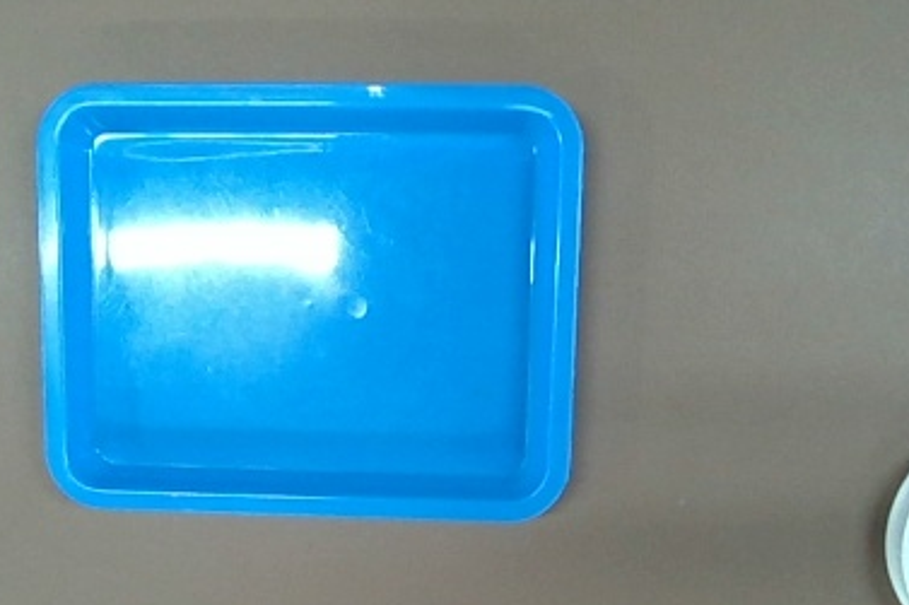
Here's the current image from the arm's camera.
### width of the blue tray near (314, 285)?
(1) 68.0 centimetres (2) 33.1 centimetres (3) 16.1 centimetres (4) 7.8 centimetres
2

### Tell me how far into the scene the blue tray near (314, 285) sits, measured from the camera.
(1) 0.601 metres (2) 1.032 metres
1

